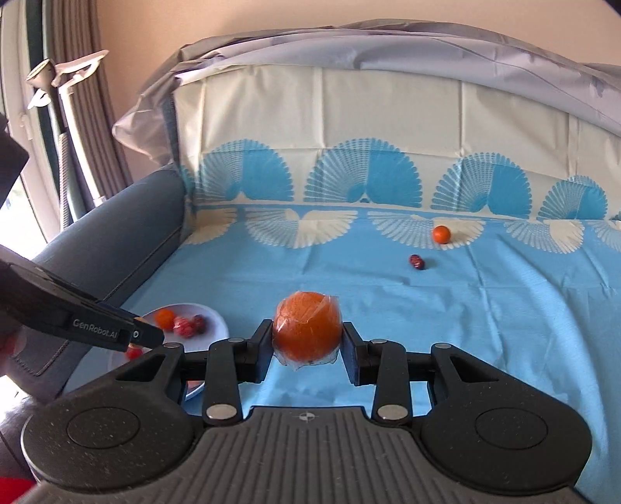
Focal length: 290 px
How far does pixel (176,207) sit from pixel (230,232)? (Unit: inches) roughly 6.3in
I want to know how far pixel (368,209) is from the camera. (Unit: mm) roughly 661mm
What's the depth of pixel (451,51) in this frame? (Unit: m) roughly 0.456m
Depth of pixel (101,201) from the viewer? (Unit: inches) roughly 30.6in
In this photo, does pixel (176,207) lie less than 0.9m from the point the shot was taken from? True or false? true
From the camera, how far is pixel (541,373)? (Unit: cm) roughly 26.8cm
